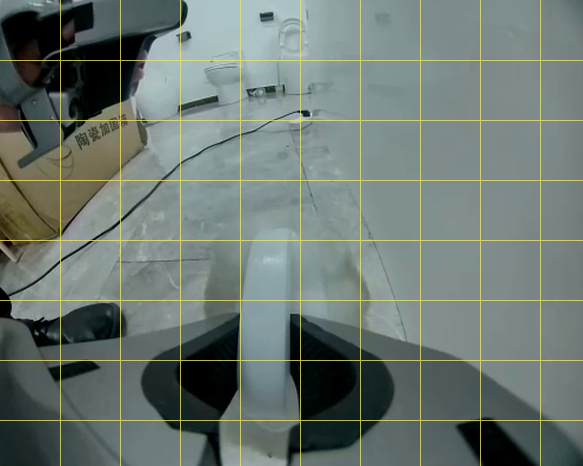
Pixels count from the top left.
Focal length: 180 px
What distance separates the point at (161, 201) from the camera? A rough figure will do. 393 mm.
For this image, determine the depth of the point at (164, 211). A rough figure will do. 362 mm.
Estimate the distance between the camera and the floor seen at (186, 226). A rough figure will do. 320 mm.
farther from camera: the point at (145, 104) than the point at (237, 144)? Yes.
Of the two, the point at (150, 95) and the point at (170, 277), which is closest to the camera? The point at (170, 277).
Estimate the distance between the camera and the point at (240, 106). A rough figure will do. 1474 mm.
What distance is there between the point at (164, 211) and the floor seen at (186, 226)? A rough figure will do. 106 mm.
